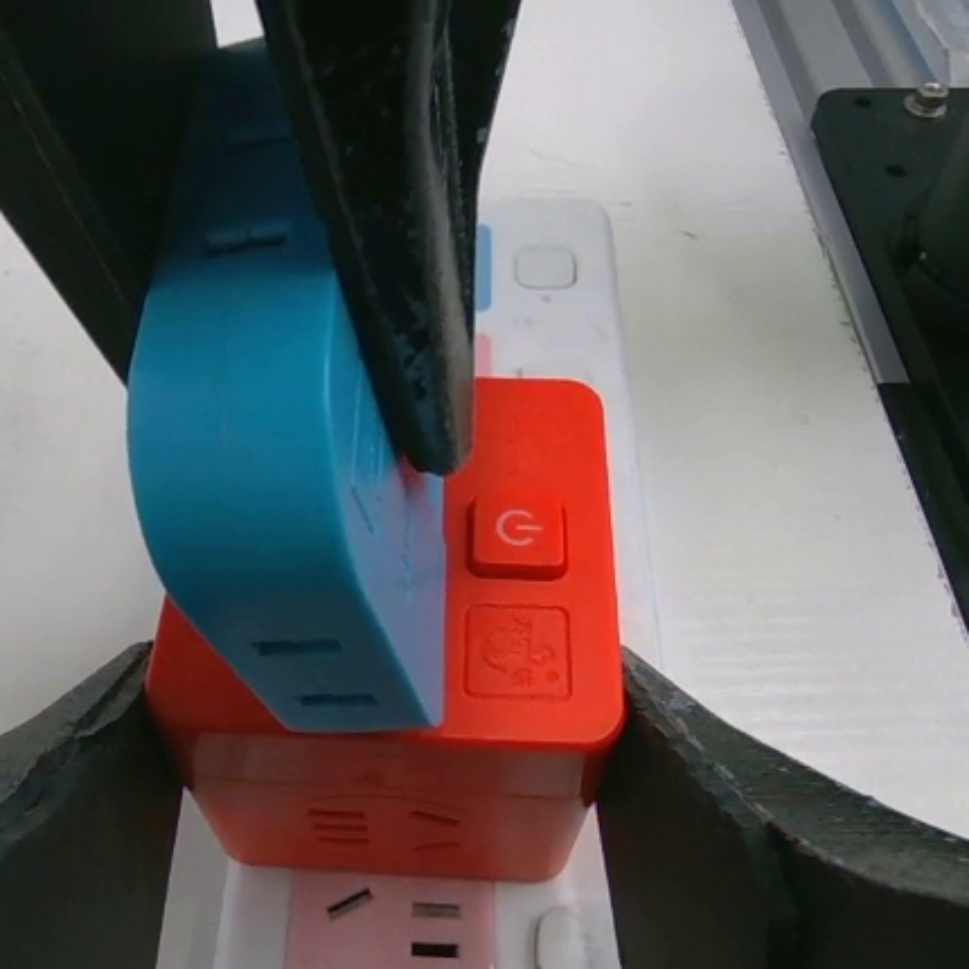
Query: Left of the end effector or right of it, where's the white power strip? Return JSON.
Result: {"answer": "right"}
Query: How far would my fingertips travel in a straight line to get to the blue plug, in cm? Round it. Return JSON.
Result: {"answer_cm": 8}
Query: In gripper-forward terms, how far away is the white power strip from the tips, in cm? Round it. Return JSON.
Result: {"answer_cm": 11}
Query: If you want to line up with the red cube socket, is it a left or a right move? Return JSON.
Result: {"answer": "right"}
